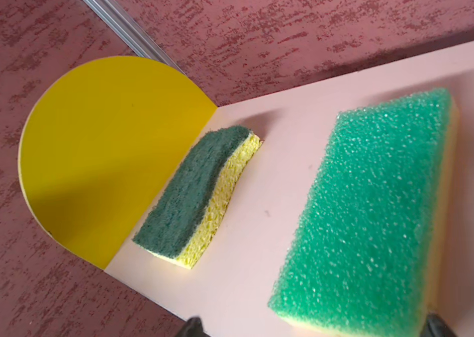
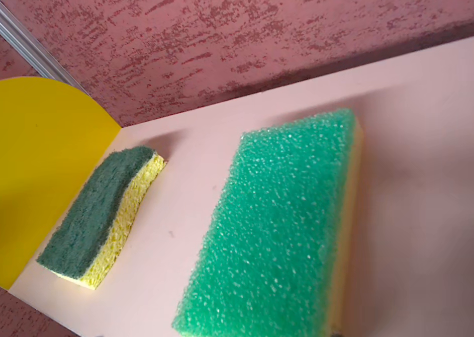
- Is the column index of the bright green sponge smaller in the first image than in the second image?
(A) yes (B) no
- B
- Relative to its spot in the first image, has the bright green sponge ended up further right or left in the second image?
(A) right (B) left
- B
